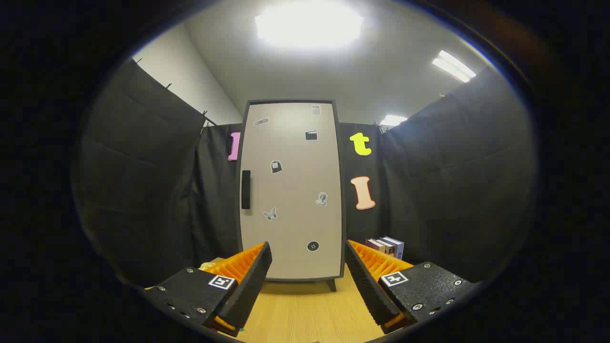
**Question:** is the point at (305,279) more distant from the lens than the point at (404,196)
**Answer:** No

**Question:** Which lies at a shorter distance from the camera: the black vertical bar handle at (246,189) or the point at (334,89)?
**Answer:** I'd say the black vertical bar handle at (246,189).

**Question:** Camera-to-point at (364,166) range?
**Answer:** Around 1.31 m.

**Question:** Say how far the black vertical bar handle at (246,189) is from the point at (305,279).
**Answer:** Around 0.37 m, point to point.

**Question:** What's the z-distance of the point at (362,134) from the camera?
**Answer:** 1.42 m, roughly.

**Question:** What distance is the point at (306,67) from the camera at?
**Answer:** Close to 1.59 m.

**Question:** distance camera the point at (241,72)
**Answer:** That's 1.56 m.

